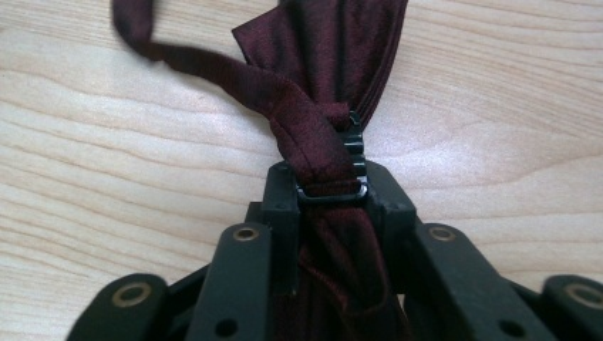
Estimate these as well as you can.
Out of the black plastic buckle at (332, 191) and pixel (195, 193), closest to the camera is the black plastic buckle at (332, 191).
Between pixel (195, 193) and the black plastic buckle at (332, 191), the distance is six centimetres.
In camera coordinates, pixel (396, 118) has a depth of twelve centimetres.
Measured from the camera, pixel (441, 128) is eleven centimetres away.
